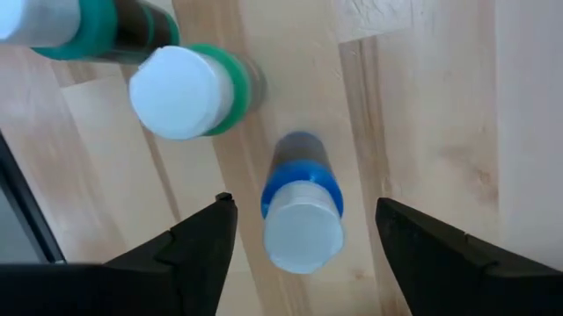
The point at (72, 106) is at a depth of 19 cm.
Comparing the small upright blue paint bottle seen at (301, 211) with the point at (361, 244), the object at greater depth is the point at (361, 244).
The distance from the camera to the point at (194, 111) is 8 cm.
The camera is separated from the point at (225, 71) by 9 cm.
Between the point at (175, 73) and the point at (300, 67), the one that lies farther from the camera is the point at (300, 67).
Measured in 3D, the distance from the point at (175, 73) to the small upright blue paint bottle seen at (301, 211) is 6 cm.
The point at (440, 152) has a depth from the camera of 18 cm.
